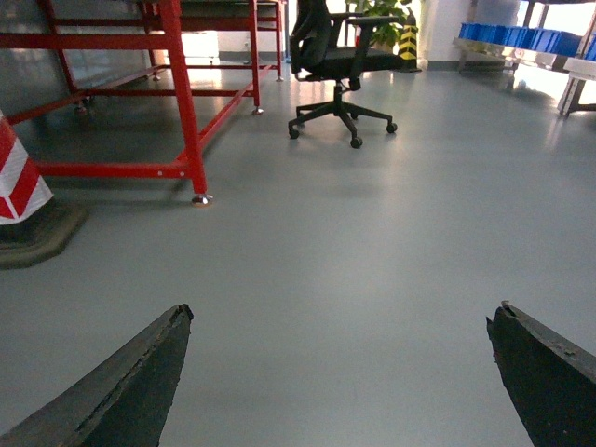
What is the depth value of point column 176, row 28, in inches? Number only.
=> 42.9
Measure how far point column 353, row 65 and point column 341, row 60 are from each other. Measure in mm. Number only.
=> 67
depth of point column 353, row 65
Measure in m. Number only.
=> 1.819
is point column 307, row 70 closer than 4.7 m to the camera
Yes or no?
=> yes
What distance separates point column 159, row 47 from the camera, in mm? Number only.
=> 1109
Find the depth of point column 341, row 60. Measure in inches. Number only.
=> 71.9
